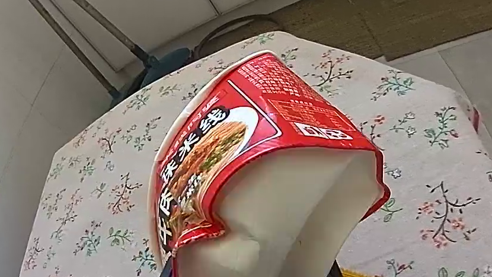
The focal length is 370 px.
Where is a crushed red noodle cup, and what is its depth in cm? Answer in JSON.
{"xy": [262, 180], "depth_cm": 9.6}
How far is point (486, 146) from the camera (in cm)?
52.7
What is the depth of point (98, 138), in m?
0.532
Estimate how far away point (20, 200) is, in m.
0.664
